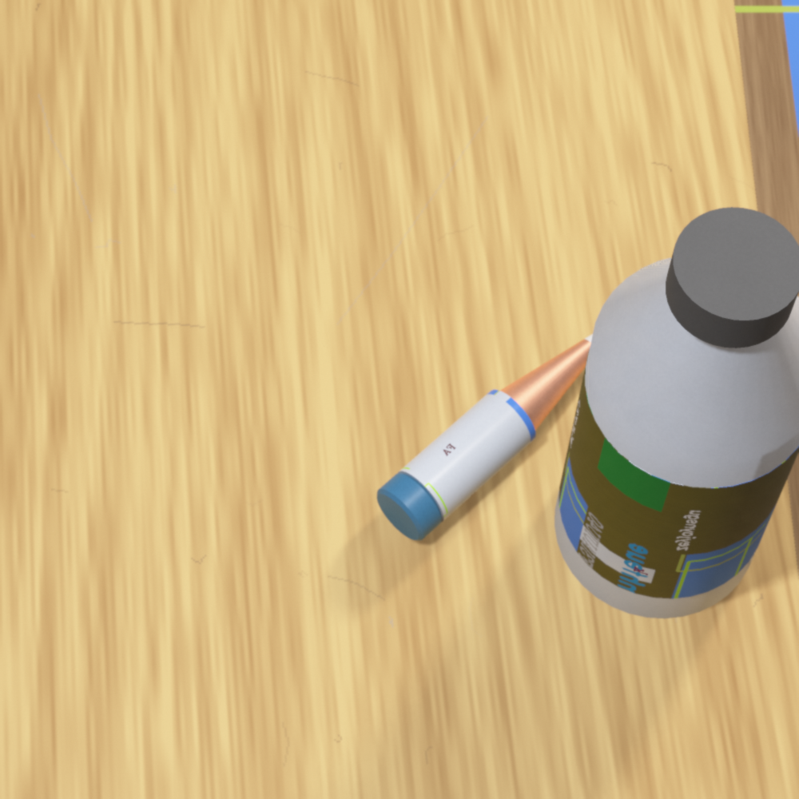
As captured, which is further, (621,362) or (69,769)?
(69,769)

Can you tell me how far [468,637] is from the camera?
61.6 centimetres

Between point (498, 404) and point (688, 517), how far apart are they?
0.288ft

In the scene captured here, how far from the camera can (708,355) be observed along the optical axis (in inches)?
20.25

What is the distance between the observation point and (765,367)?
0.518 meters

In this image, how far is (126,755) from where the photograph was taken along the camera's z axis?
1.962ft

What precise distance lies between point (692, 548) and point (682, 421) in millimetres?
62

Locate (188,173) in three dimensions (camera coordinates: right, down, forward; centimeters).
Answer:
(-6.5, -7.0, 68.4)

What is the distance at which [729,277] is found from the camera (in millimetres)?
502

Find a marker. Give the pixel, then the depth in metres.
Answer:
(477,446), 0.623 metres

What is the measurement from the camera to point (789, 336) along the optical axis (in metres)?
0.521

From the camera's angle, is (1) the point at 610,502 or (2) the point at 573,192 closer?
(1) the point at 610,502

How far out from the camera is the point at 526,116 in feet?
2.286

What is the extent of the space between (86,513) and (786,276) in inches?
8.91

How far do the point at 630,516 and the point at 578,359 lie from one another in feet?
0.279

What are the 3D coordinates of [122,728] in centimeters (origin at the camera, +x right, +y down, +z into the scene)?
(-7.5, 8.9, 60.2)

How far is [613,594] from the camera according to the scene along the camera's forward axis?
0.615 meters

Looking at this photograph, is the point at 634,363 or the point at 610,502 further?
the point at 610,502
